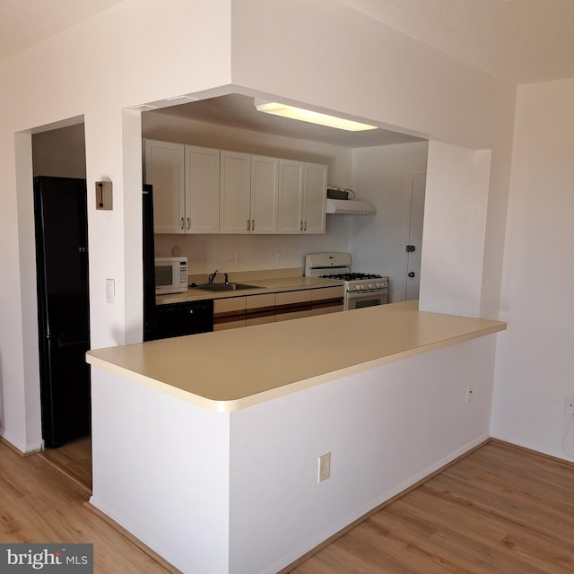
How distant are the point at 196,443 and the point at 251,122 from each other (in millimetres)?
3351

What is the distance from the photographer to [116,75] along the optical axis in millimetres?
2316

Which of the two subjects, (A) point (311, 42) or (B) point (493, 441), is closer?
(A) point (311, 42)

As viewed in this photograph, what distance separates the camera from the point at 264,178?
4.89 meters

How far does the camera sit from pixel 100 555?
222cm

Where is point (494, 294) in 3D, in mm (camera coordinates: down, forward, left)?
(51, 3490, -1378)

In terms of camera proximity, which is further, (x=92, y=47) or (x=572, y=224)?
(x=572, y=224)

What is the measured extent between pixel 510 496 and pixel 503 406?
2.73 feet

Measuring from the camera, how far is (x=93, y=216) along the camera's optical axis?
2545mm

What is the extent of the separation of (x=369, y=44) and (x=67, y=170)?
97.5 inches

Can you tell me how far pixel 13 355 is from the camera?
10.7ft

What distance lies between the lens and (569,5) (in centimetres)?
212

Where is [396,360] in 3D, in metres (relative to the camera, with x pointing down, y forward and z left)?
(0.33, 2.40, -0.50)

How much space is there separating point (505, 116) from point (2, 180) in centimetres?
314

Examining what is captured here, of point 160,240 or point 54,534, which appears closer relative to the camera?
point 54,534

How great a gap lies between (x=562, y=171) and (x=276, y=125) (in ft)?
8.07

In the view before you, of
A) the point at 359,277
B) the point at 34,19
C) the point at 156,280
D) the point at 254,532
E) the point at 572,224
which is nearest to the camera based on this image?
the point at 254,532

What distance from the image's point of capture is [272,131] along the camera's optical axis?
512 centimetres

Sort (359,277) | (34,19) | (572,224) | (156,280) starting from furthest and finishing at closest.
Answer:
(359,277)
(156,280)
(572,224)
(34,19)

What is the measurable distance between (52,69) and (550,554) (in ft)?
10.9

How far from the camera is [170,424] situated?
2.11 meters

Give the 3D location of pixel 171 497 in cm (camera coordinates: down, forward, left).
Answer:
(86, 214, 47)

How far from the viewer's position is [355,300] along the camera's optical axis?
5441 millimetres
